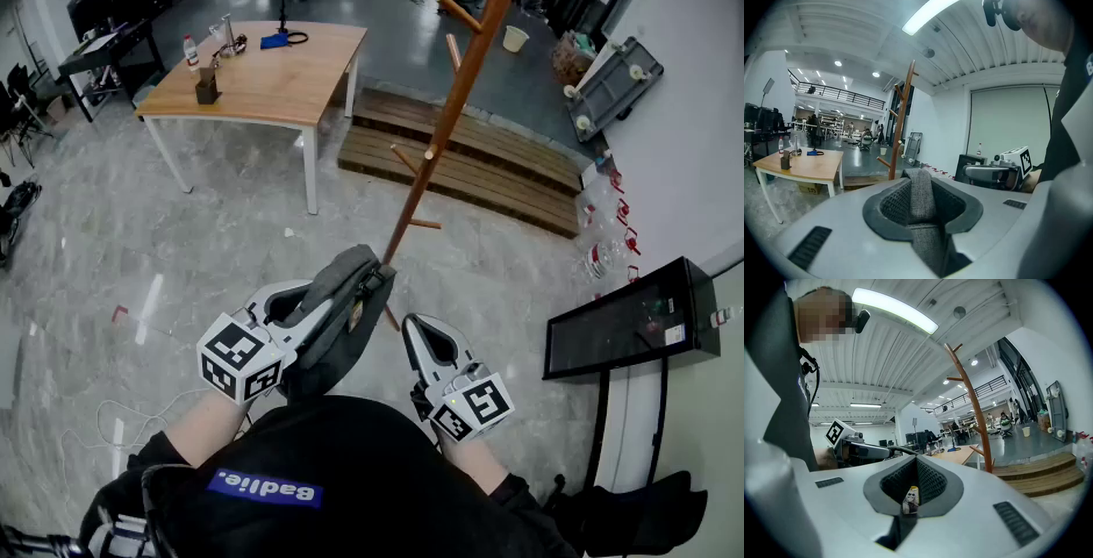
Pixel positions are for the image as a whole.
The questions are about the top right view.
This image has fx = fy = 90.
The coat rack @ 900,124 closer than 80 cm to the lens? Yes
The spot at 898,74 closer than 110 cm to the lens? No
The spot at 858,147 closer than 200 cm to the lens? No
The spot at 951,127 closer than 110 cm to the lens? No
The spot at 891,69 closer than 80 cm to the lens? No
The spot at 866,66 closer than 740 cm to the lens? Yes
